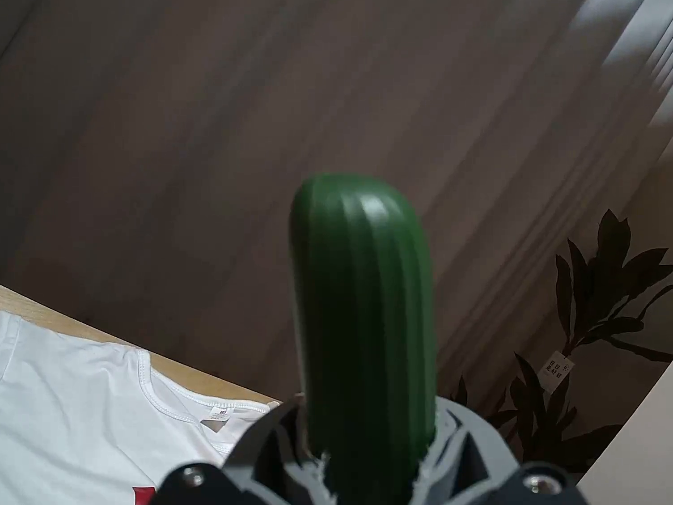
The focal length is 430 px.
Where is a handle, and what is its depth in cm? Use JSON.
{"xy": [363, 385], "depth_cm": 8.6}
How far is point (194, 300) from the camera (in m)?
1.099
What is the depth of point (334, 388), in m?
0.087
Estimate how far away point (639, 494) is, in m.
0.830
